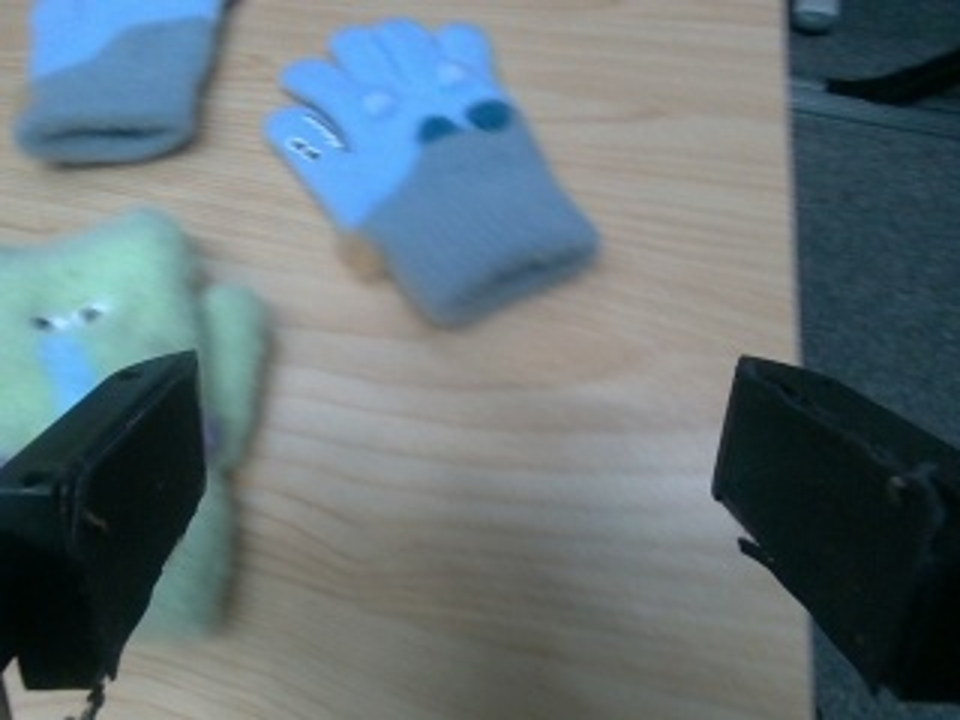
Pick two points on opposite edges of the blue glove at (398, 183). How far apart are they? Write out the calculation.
Actual size ~ 6.9 cm
Endpoints: (331, 221), (519, 115)
Size in the image = sqrt((519 - 331)**2 + (221 - 115)**2) = 216 px
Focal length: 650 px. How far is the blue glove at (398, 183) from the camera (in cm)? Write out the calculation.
Distance from the camera = focal length * actual size / size in the image = 650 * 6.9 / 216 = 20.8 cm
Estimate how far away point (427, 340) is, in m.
0.18
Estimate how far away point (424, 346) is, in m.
0.18
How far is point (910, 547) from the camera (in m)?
0.06
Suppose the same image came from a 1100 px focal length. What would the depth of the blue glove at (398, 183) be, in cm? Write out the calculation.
Distance from the camera = focal length * actual size / size in the image = 1100 * 6.9 / 216 = 35.1 cm
